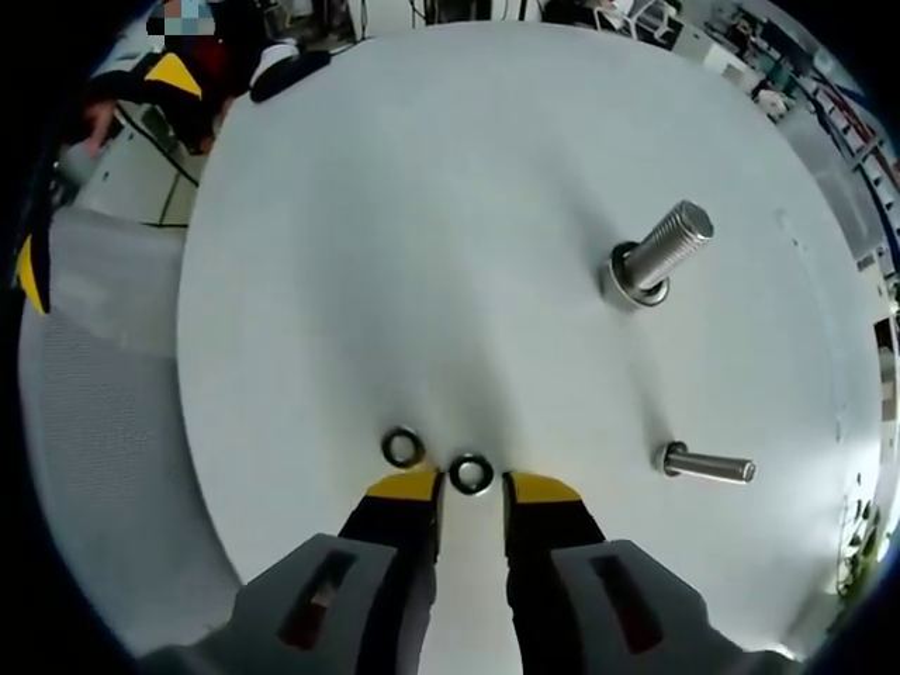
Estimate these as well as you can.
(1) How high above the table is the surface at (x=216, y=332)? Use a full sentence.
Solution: Measured up from the table, the surface at (x=216, y=332) is at 0.0 cm.
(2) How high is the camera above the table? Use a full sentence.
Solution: The lens's height over the table is 13.3 cm.
